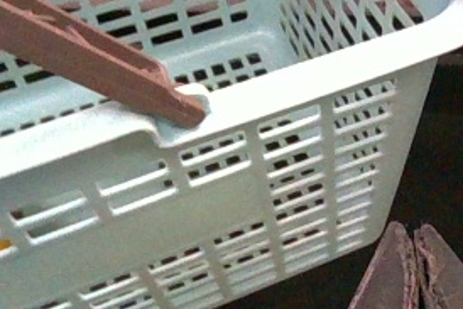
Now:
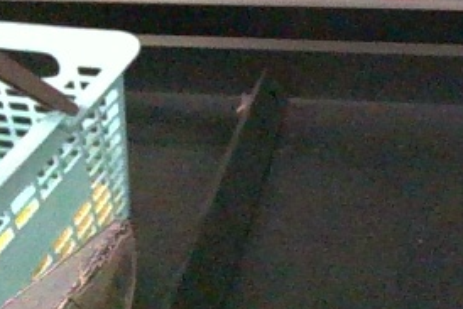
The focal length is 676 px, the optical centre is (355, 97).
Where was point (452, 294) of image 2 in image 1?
out of view
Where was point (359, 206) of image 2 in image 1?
hidden
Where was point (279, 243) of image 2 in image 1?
hidden
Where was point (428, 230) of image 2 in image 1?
hidden
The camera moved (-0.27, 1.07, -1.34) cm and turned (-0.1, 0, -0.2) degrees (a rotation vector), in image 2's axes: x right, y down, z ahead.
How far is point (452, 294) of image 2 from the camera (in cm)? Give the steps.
Match in image 1: out of view, so can't triangulate
Depth ≈ 60.3 cm
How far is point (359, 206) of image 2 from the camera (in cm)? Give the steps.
Match in image 1: hidden, so can't triangulate
Depth ≈ 70.6 cm
